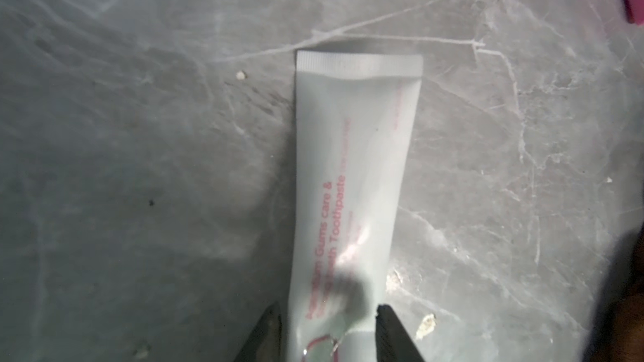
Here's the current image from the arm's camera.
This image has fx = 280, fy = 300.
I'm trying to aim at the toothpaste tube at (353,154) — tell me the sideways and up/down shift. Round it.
1 centimeter to the right, 4 centimeters up

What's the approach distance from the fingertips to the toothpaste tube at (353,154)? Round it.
3 centimeters

